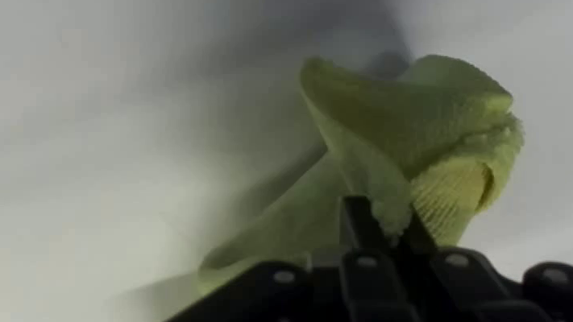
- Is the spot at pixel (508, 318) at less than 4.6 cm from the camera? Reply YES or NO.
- NO.
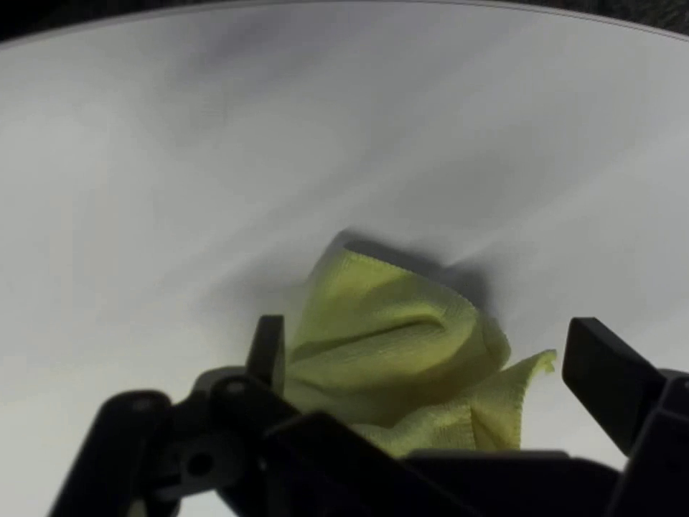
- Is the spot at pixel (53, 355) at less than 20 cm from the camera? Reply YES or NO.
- NO.
